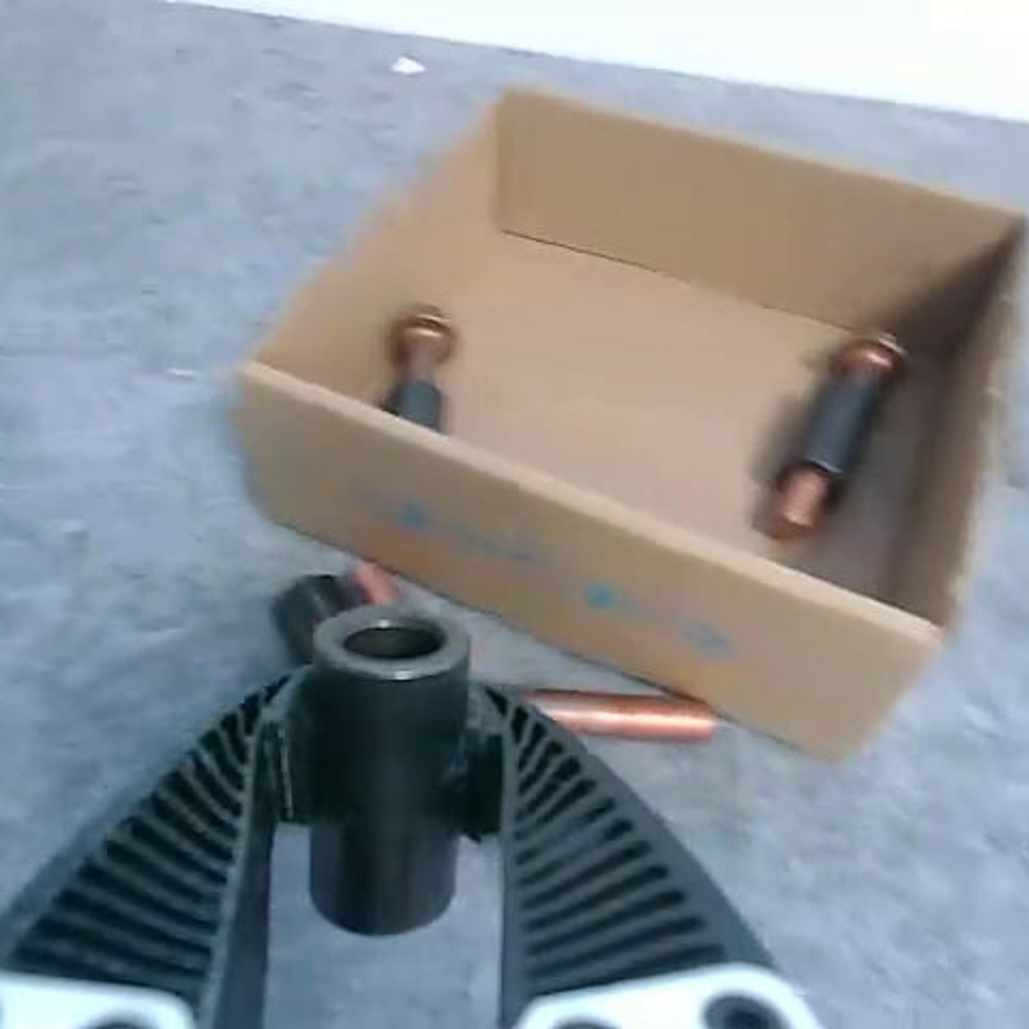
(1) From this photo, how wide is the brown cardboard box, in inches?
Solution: around 6.2 inches
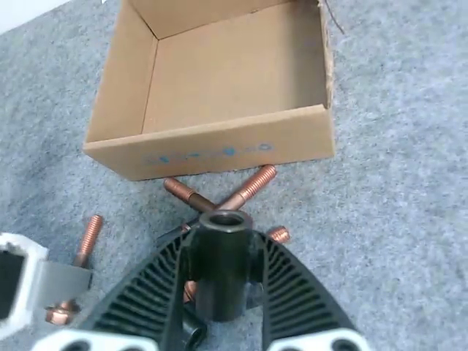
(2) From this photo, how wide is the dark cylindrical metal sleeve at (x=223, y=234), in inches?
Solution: around 0.7 inches
